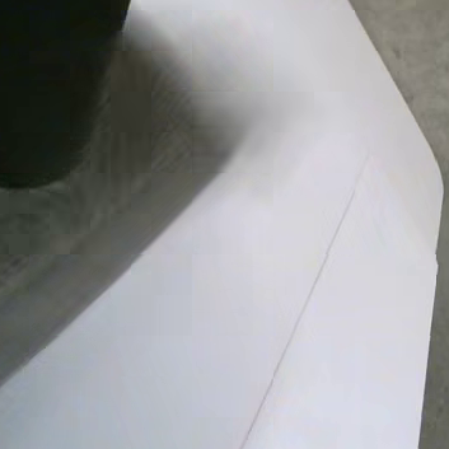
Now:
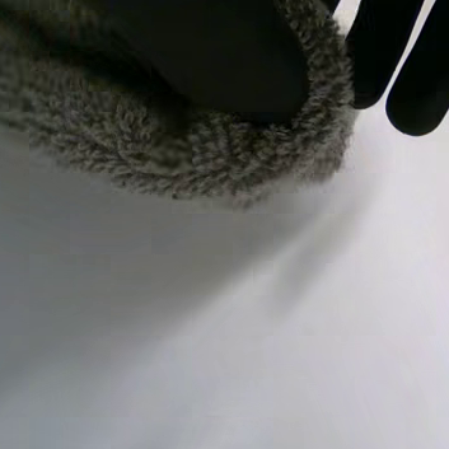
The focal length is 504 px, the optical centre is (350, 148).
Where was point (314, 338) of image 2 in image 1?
out of view
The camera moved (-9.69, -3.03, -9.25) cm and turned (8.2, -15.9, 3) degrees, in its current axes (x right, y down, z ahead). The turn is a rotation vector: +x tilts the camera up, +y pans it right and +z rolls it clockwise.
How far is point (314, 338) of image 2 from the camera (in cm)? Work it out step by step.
In image 1: out of view, so can't triangulate
Depth ≈ 19.6 cm
